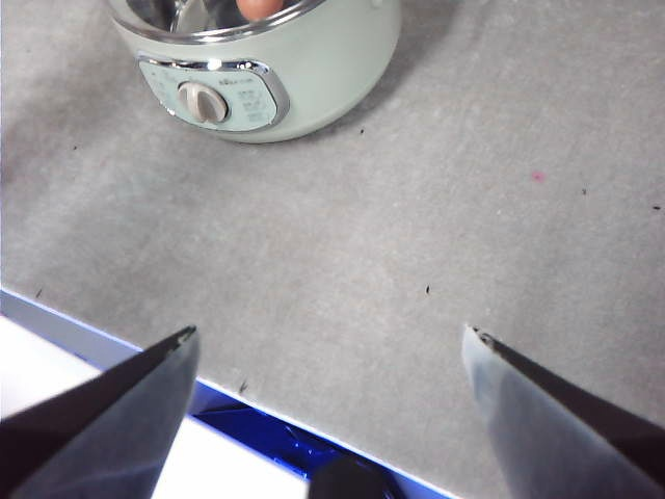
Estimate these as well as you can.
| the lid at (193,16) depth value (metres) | 0.44 |
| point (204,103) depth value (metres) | 0.36 |
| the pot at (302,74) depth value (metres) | 0.36 |
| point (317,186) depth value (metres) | 0.42 |
